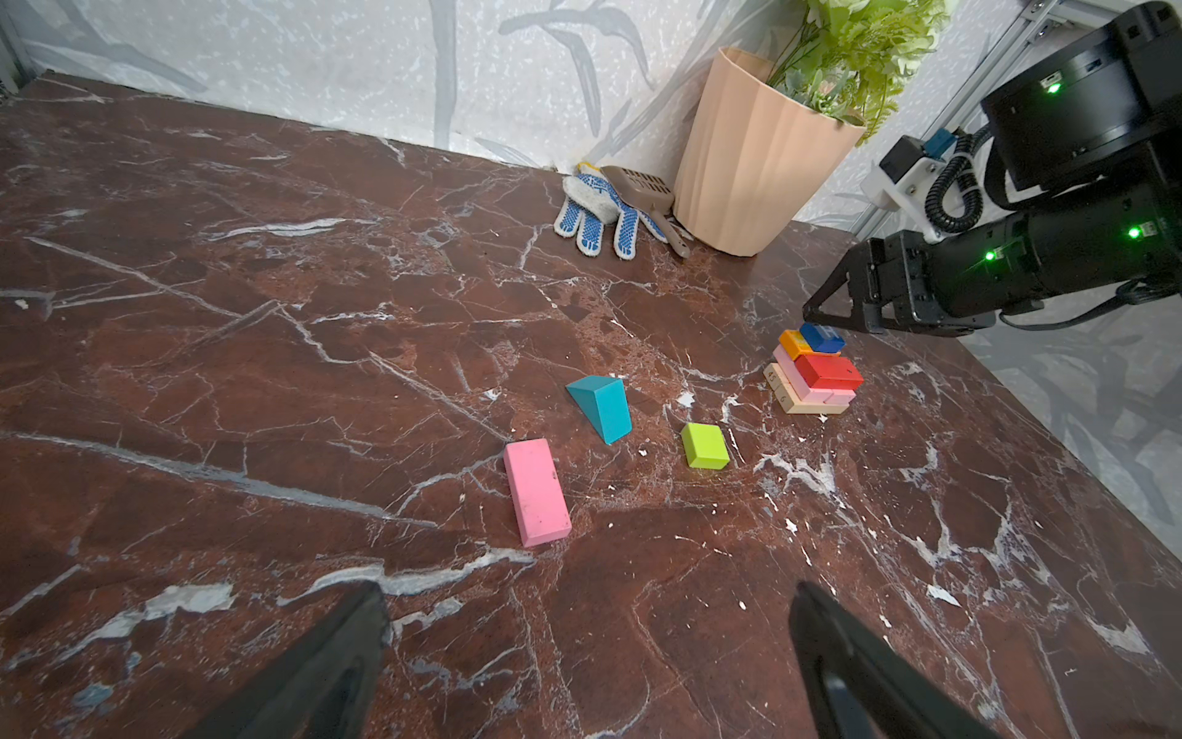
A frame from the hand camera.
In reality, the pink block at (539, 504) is 31mm wide.
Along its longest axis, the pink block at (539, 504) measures 62mm.
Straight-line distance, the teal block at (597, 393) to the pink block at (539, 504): 90mm.
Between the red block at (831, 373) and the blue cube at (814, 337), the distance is 38mm.
